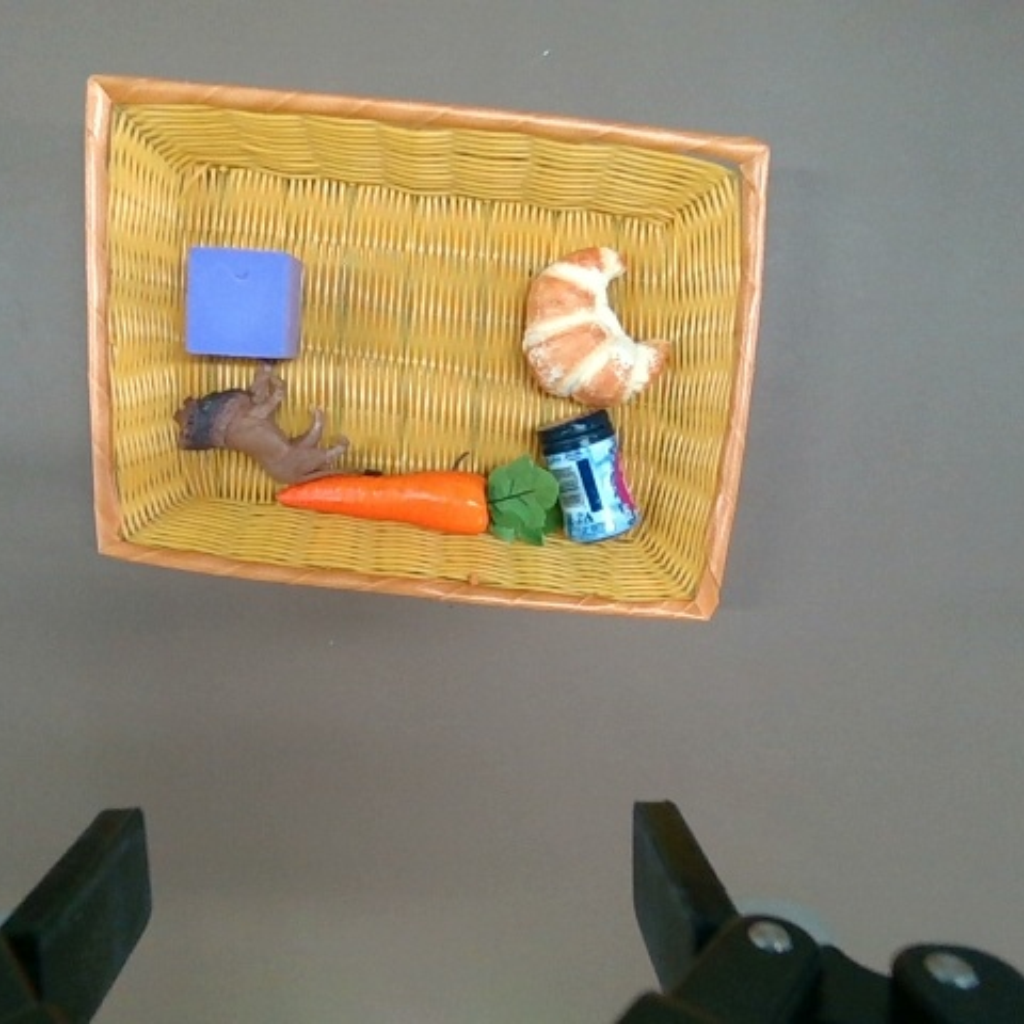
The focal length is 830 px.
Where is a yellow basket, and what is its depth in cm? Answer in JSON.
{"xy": [698, 385], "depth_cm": 52.2}
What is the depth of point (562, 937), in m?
0.626
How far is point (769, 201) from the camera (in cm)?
53.1
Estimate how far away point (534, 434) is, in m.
0.559
